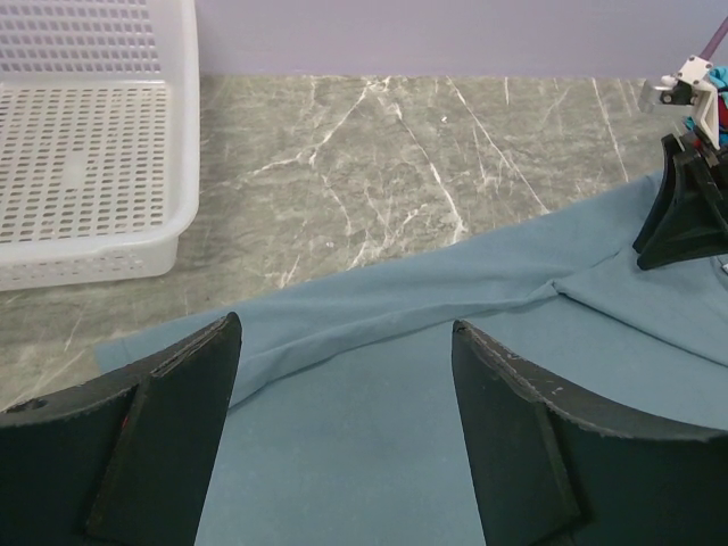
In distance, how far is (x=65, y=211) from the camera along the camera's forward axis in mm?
417

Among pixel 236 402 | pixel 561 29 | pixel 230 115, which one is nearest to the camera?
pixel 236 402

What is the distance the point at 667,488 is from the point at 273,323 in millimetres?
356

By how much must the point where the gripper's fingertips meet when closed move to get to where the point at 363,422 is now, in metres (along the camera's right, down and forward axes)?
(0.007, 0.101, 0.210)

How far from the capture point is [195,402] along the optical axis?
0.364ft

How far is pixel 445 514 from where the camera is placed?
0.333 m

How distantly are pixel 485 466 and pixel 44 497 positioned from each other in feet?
0.293

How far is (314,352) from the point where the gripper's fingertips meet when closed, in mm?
240

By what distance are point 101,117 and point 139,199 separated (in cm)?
13.0

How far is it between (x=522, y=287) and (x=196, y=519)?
39.4 centimetres

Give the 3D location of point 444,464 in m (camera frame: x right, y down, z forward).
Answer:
(0.065, 0.150, 0.352)

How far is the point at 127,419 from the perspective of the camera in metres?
0.080

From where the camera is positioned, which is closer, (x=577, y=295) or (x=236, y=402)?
(x=236, y=402)

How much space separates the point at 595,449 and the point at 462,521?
1.056ft

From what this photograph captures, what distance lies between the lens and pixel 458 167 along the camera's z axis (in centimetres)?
53.2

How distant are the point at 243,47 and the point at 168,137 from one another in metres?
0.156

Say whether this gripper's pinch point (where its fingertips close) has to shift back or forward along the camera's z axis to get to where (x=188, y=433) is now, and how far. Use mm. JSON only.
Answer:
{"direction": "back", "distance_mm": 42}

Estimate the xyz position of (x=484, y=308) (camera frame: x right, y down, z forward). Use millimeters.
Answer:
(117, 32, 428)

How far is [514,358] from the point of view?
107mm

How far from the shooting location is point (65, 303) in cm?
37.8

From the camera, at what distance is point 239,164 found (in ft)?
1.595

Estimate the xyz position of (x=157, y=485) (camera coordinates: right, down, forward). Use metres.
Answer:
(-0.043, 0.044, 0.092)

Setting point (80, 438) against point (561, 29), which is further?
point (561, 29)

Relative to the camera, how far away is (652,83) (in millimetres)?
385

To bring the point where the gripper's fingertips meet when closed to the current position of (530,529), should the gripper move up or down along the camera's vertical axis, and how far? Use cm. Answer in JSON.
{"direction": "down", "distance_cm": 2.9}

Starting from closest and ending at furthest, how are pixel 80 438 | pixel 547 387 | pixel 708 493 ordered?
1. pixel 708 493
2. pixel 80 438
3. pixel 547 387

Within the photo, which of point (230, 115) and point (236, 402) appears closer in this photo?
point (236, 402)
